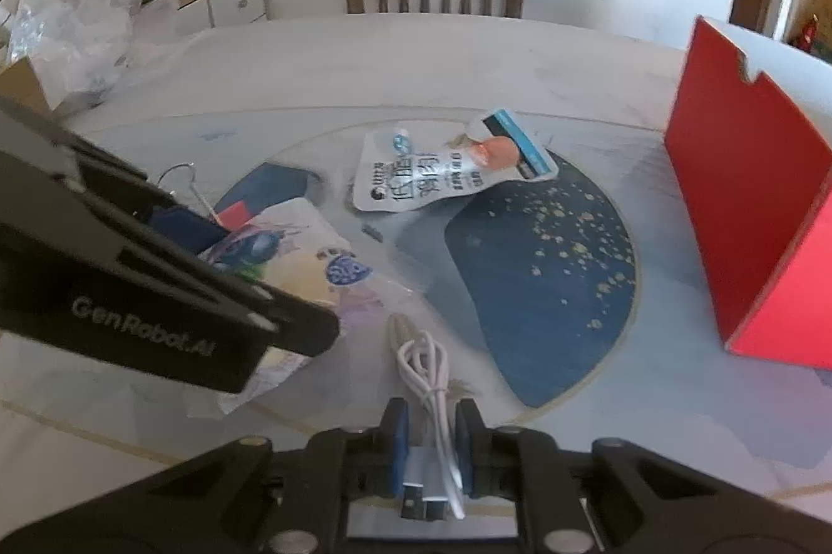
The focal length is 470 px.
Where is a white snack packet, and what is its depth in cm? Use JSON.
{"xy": [406, 171], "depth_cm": 26.1}
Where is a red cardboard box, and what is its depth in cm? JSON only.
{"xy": [810, 179], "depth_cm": 12.8}
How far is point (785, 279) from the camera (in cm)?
15.1
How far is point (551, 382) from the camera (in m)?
0.186
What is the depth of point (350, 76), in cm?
39.3
